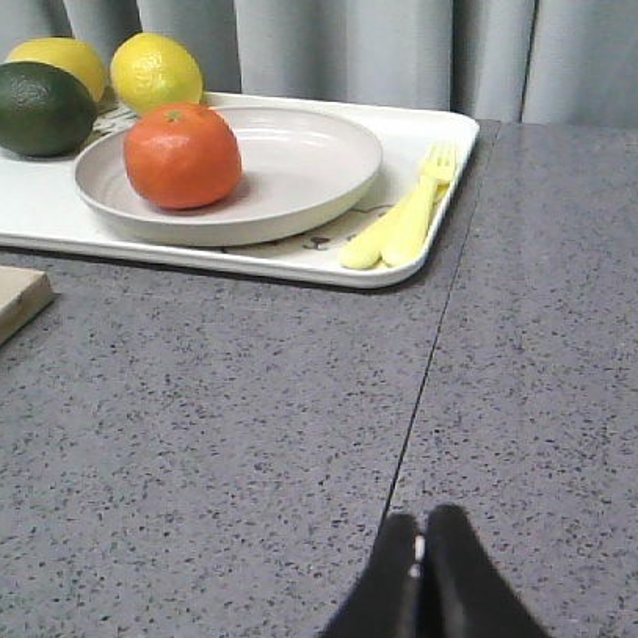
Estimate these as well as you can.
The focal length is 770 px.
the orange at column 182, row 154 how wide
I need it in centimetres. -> Best guess: 6.8 centimetres.
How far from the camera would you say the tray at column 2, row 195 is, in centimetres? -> About 52.8 centimetres from the camera.
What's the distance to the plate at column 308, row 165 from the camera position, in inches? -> Estimated at 22.6 inches.
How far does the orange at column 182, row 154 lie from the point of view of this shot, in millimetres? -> Somewhere near 466 millimetres.
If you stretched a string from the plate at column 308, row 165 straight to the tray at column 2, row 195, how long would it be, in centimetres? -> Just about 20.8 centimetres.
